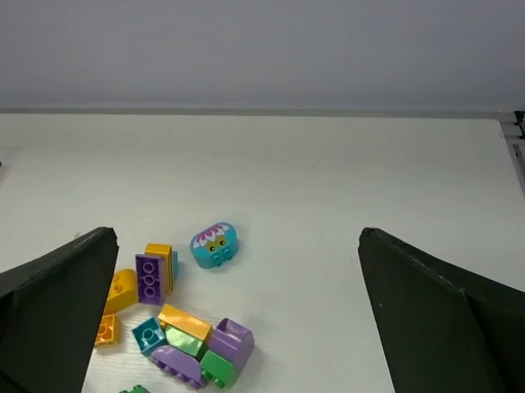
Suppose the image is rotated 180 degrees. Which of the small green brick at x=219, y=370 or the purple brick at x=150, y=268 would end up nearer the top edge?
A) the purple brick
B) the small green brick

B) the small green brick

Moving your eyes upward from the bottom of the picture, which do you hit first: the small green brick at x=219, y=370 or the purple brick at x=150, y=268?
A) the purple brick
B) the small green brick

B) the small green brick

